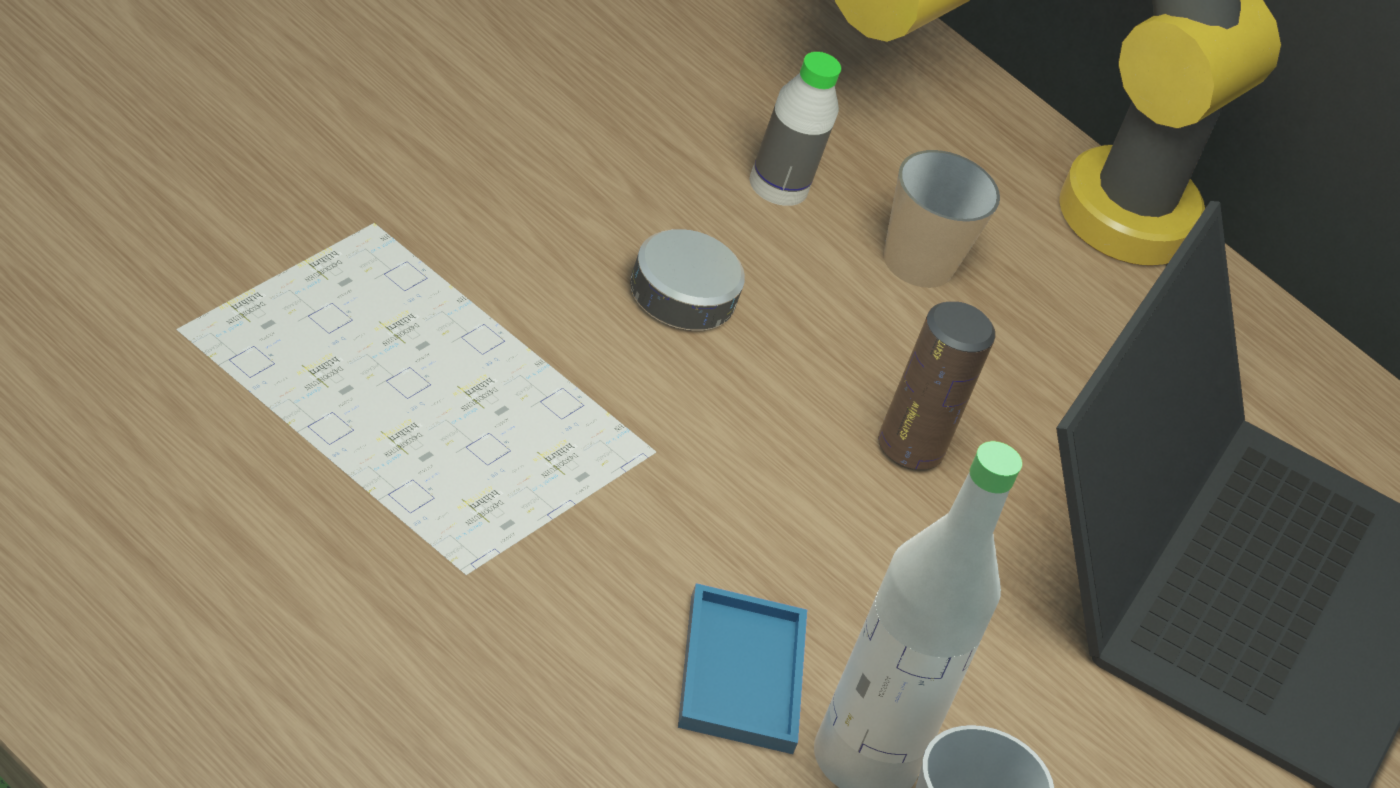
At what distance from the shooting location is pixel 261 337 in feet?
8.883

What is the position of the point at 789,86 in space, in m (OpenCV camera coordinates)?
(0.071, -0.244, 2.921)

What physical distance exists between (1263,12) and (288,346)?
837mm

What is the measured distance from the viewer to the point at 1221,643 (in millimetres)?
2721

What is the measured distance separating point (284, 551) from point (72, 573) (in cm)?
15.2

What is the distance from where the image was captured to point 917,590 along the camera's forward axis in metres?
2.413

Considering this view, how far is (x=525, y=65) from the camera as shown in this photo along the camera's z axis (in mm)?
3018

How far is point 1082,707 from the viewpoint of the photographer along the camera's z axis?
2.654 meters

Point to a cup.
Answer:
(937, 216)

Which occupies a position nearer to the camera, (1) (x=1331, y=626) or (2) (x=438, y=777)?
(2) (x=438, y=777)

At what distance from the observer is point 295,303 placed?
9.000 feet

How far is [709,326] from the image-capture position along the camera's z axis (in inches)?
111.59

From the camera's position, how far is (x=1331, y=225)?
3.149 m

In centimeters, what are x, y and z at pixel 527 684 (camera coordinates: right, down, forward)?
(-11.9, 20.0, 253.1)

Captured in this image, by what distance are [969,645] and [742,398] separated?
0.417 meters

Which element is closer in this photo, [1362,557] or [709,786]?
[709,786]

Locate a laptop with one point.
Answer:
(1229, 543)

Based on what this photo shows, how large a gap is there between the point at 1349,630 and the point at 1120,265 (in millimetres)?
413

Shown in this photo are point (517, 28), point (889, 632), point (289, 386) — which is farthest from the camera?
point (517, 28)
